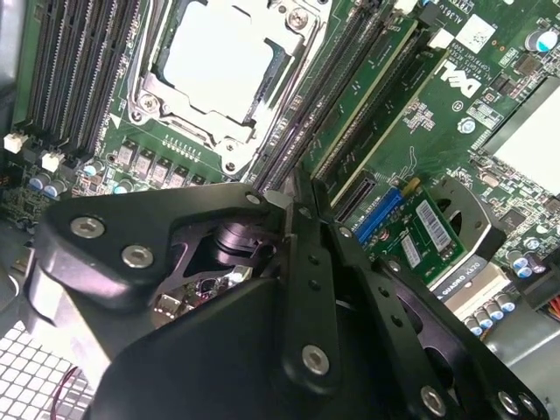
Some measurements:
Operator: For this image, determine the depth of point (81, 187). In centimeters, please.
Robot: 21.0
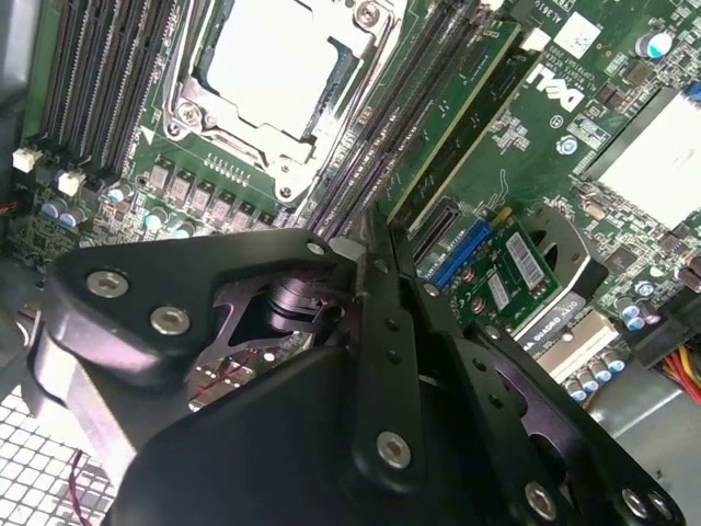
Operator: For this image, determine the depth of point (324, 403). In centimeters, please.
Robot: 7.6
